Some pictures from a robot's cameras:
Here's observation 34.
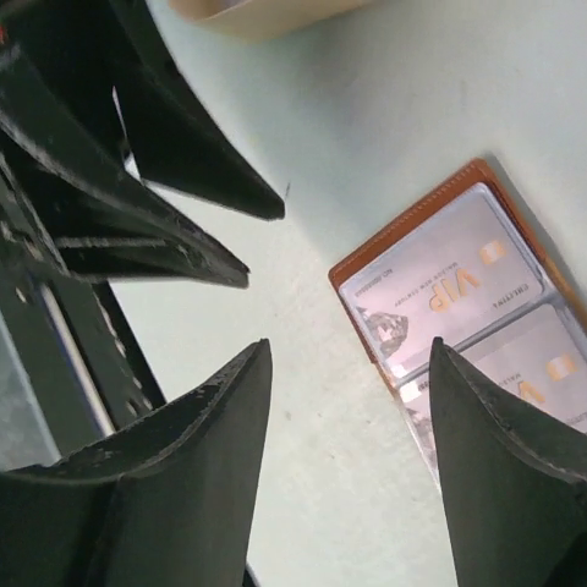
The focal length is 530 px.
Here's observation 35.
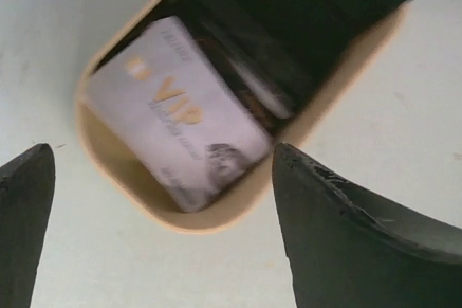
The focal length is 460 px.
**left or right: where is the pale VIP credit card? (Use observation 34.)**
right

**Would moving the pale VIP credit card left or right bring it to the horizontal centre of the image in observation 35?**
right

